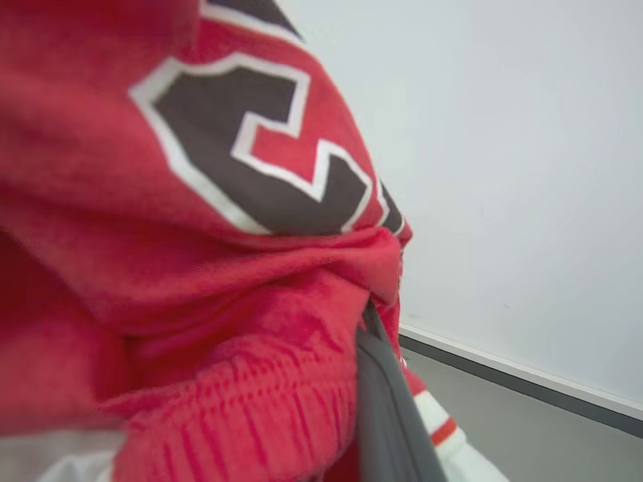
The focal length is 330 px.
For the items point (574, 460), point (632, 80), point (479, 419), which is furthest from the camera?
point (479, 419)

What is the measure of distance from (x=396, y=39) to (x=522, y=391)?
69.2 centimetres

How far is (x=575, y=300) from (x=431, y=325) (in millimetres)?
300

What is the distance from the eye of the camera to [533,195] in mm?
513

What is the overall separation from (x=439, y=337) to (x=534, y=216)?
1.148 feet

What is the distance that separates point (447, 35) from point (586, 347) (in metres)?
0.582

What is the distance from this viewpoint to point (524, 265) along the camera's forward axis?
1.843 ft

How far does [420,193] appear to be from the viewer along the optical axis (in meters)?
0.643

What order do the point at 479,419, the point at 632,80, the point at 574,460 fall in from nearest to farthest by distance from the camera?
the point at 632,80
the point at 574,460
the point at 479,419

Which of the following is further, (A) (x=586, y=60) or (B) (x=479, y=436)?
(B) (x=479, y=436)

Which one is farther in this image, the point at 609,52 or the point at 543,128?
the point at 543,128

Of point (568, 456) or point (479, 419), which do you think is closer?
point (568, 456)

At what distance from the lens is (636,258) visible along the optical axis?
44.9 centimetres

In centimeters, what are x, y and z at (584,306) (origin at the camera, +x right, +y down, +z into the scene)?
(44.9, 11.1, 52.0)

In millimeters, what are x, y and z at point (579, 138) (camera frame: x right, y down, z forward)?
(365, -147, 448)

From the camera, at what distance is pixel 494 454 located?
1.627 ft

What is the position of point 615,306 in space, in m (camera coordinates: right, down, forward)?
(0.478, 0.106, 0.489)

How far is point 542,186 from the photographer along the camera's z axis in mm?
502

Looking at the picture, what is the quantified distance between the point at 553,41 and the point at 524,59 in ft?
0.128

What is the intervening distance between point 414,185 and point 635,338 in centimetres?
45.9

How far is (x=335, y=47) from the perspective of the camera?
64.5 centimetres

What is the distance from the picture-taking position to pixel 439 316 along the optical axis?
724 millimetres

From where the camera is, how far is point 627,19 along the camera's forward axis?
1.222ft
